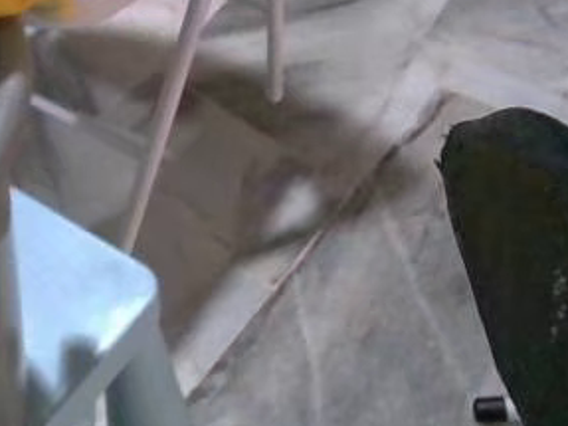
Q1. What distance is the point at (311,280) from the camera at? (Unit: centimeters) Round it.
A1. 99 centimeters

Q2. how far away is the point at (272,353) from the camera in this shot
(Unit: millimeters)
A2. 918 millimeters

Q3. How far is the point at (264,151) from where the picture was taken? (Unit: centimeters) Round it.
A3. 111 centimeters

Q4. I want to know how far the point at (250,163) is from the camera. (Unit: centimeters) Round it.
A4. 109 centimeters

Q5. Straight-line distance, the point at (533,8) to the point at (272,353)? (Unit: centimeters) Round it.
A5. 81 centimeters

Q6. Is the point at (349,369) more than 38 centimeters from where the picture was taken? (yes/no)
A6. yes

